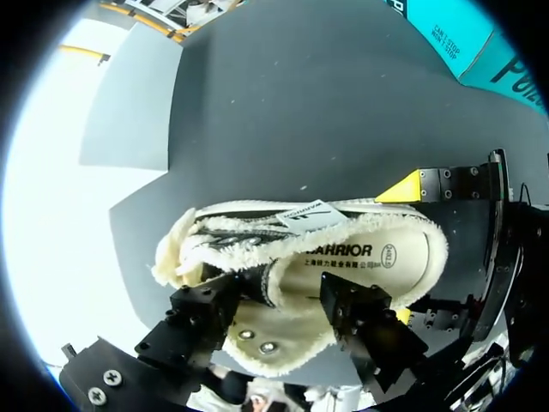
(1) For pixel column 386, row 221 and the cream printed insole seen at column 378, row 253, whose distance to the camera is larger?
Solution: the cream printed insole seen at column 378, row 253
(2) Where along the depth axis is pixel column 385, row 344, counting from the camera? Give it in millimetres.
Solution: about 44 millimetres
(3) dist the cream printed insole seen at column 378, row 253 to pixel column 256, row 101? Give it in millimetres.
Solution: about 185 millimetres
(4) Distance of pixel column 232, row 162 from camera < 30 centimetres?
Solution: yes
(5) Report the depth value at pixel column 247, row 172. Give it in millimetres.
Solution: about 177 millimetres
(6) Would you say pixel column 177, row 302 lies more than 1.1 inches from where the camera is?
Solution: yes
